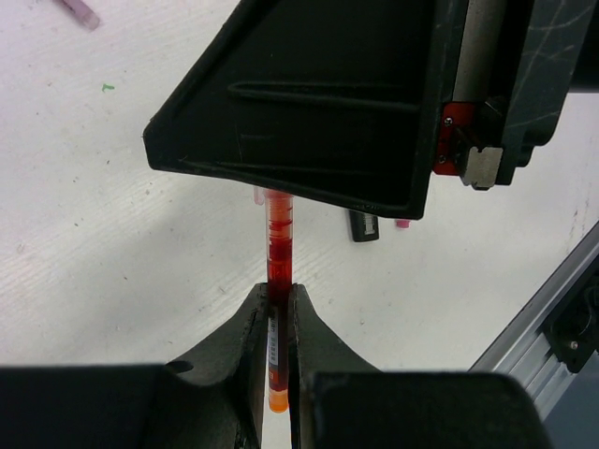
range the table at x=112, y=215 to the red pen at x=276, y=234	0.167 metres.
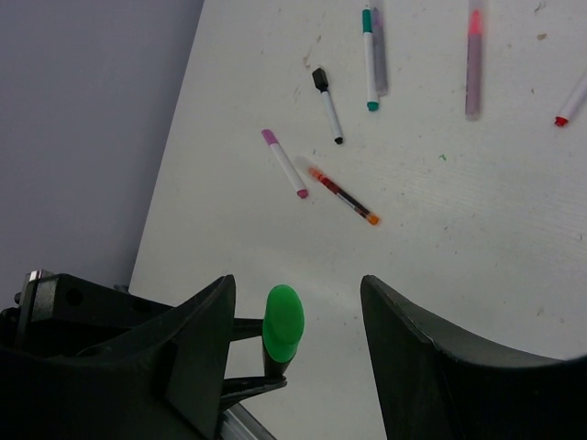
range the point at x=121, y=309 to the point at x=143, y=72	0.602 metres.
